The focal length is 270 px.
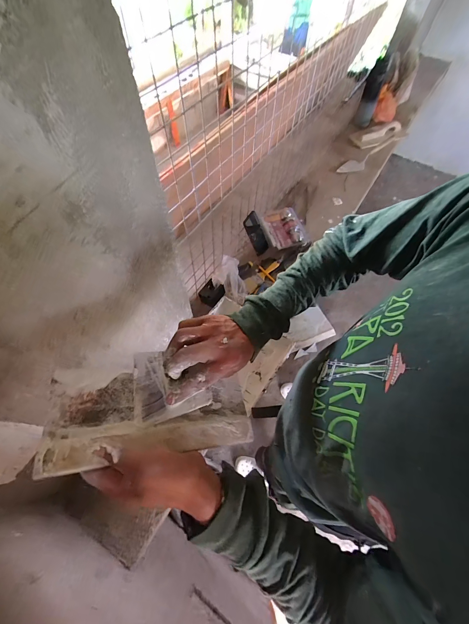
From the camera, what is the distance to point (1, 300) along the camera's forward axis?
328mm

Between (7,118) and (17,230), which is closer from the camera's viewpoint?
(7,118)

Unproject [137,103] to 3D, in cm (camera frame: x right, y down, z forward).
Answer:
(-12.3, -26.5, 33.8)

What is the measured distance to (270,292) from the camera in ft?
1.41

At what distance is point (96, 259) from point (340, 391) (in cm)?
40.3

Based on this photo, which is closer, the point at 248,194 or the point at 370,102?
the point at 248,194

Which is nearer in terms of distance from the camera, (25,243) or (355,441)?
(355,441)

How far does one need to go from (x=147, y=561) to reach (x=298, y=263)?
2.860 feet

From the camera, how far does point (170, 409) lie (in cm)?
33.2

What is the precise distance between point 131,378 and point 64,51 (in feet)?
1.15

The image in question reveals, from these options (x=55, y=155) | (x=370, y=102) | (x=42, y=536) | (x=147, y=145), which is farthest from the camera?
(x=370, y=102)

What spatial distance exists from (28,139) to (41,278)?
0.17 m

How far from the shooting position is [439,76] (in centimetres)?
190.6

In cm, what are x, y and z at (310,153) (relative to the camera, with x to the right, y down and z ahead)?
(37.3, -78.0, 130.5)

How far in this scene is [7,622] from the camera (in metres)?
0.36

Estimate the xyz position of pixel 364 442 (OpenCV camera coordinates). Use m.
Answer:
(0.128, 0.129, 0.262)

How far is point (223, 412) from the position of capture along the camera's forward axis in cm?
37.8

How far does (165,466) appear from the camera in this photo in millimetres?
277

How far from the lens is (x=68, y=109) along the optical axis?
0.28 meters

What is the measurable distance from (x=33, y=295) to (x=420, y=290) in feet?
1.53

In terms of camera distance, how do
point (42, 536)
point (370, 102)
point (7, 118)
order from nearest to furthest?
point (7, 118) → point (42, 536) → point (370, 102)

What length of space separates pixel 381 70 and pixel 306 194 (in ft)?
2.92

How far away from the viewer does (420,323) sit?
247 millimetres
